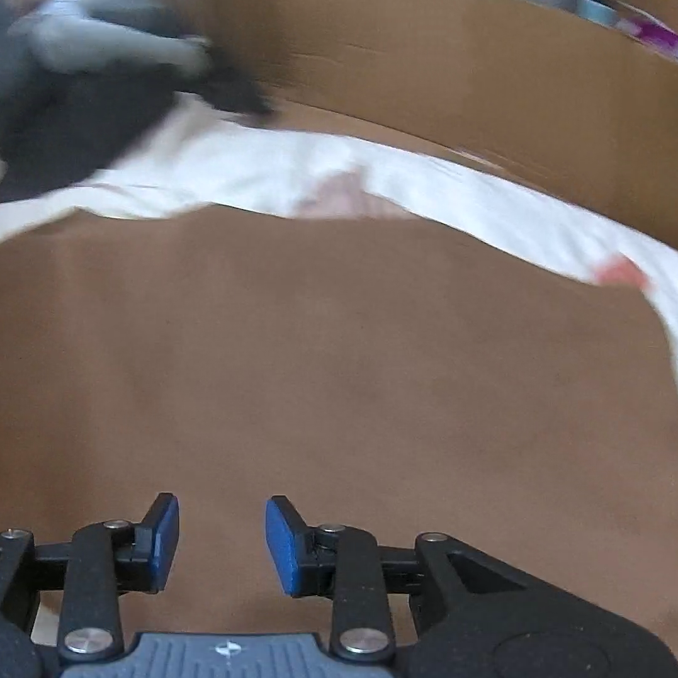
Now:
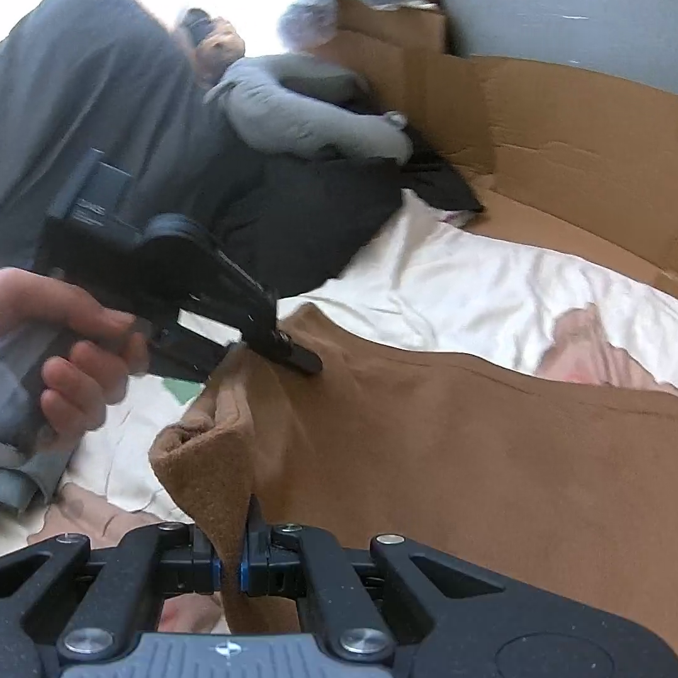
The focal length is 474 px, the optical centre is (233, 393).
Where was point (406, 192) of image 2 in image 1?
[187, 95]
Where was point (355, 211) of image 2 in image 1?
[133, 110]
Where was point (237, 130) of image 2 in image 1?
[40, 56]
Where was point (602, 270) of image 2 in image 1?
[379, 146]
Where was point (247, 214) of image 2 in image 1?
[40, 126]
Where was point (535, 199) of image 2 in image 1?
[325, 100]
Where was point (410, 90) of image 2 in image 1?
[213, 15]
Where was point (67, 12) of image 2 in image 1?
out of view
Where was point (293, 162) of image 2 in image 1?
[83, 76]
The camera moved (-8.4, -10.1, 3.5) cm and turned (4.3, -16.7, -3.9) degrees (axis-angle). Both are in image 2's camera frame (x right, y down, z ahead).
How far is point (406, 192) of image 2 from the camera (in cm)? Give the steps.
Match in image 1: (187, 95)
Lens distortion: too large to triangulate
Depth: about 48.3 cm
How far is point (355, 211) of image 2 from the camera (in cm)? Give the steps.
Match in image 1: (133, 110)
Lens distortion: too large to triangulate
Depth: about 47.8 cm
